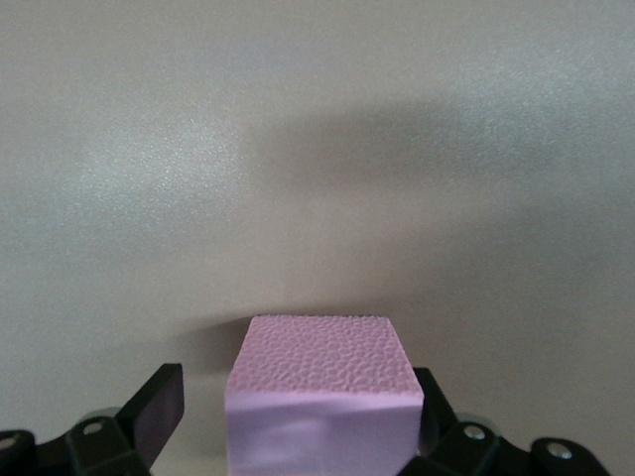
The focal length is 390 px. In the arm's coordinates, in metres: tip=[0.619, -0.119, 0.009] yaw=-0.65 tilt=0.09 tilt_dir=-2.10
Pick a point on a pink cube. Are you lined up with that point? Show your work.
Pink cube: pixel (322, 392)
Spot straight below the gripper: (296, 387)
Error right in the picture: about 0.011 m
Error up in the picture: about 0.025 m
Picture right, in the arm's axes = (cos(yaw), sin(yaw)) = (cos(-0.65), sin(-0.65)) = (0.796, -0.605)
Picture up, in the arm's axes = (-sin(yaw), cos(yaw)) = (0.605, 0.796)
Move = error right * picture right + error up * picture up = 0.011 * (0.796, -0.605) + 0.025 * (0.605, 0.796) = (0.024, 0.013) m
Goal = tip + move = (0.619, -0.119) + (0.024, 0.013) = (0.643, -0.106) m
Distance to move = sqrt(0.024^2 + 0.013^2) = 0.027 m
Lined up (within 0.02 m)? 0.027 >= 0.02, so no
